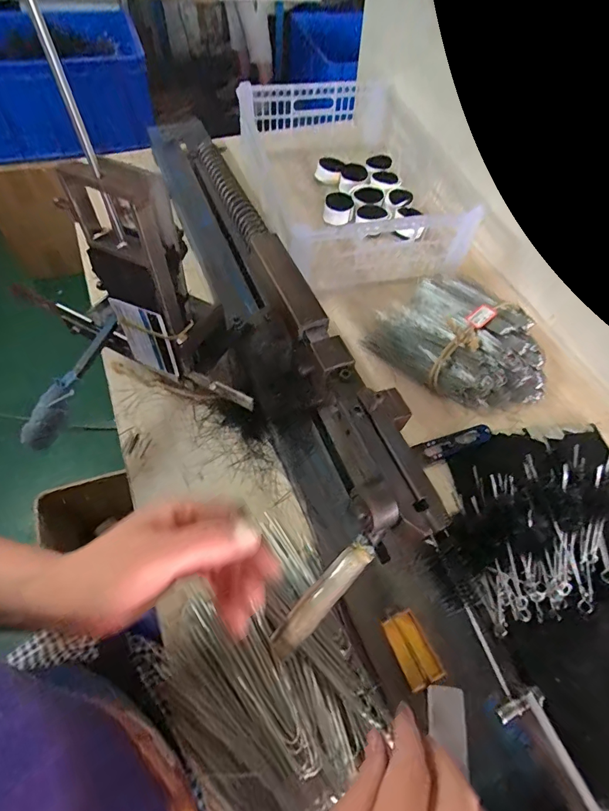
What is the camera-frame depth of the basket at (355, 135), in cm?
65.5
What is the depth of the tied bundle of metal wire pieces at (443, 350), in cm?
53.2
